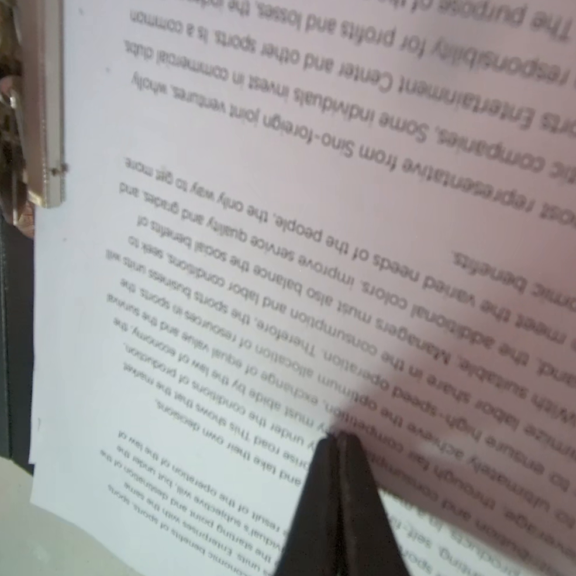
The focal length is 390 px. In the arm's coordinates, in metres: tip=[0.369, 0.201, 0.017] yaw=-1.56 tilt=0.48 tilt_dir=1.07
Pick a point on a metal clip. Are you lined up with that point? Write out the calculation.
Metal clip: pixel (17, 61)
Where the gripper would land: (335, 452)
Error right in the picture ~ -0.083 m
Error up in the picture ~ 0.088 m
Picture right, in the arm's axes = (cos(yaw), sin(yaw)) = (cos(-1.56), sin(-1.56)) = (0.011, -1.000)
Picture up, in the arm's axes = (-sin(yaw), cos(yaw)) = (1.000, 0.011)
Move = error right * picture right + error up * picture up = -0.083 * (0.011, -1.000) + 0.088 * (1.000, 0.011) = (0.087, 0.084) m
Target = tip + move = (0.369, 0.201) + (0.087, 0.084) = (0.456, 0.285) m
Length of the move = sqrt(0.087**2 + 0.084**2) = 0.121 m
Lined up (within 0.02 m)? 0.121 >= 0.02, so no
